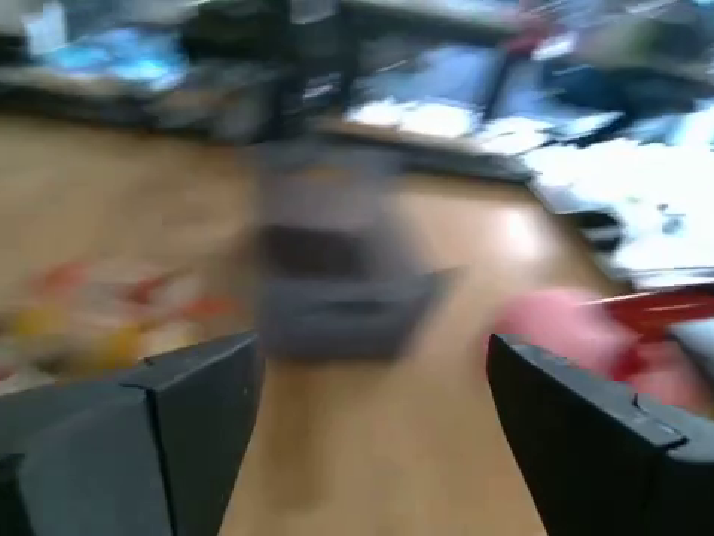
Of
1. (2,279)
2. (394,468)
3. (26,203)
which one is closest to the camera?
(394,468)

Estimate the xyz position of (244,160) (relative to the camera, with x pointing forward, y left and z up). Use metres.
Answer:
(0.572, 0.134, 0.129)

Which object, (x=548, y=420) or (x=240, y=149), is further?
(x=240, y=149)

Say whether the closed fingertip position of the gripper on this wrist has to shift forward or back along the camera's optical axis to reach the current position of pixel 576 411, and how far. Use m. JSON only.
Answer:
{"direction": "back", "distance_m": 0.034}

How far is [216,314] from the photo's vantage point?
35.8 centimetres

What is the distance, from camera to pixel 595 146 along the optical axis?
115.13 inches

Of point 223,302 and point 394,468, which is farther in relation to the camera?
point 223,302

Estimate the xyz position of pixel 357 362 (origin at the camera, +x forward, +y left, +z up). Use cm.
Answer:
(35.0, 0.0, -6.8)

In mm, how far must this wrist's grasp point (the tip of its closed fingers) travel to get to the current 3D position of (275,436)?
204

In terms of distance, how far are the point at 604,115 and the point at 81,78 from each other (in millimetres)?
2890

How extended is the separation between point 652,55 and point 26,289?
8.278 feet

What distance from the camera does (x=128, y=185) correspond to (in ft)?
1.552

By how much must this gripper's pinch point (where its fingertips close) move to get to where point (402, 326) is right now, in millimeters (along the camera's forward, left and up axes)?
(223, -25, -21)

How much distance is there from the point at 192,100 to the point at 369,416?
0.503 m

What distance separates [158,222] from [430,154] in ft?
1.230

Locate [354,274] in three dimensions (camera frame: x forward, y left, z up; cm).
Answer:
(43.2, 0.2, -0.6)

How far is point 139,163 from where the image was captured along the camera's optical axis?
0.513 meters

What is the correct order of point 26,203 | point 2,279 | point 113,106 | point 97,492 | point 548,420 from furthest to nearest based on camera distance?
point 113,106 > point 26,203 > point 2,279 > point 548,420 > point 97,492

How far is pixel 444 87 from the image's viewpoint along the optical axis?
3.026 metres

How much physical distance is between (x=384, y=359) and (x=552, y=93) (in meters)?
2.944

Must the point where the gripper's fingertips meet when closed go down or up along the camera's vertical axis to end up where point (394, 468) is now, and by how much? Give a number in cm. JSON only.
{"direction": "down", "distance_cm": 10.1}

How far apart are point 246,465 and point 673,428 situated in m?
0.246

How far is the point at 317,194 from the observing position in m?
0.503

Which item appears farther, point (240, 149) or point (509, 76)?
point (509, 76)

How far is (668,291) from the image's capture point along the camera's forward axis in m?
0.331

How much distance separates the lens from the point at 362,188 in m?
0.488

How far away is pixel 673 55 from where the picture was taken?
2172 millimetres
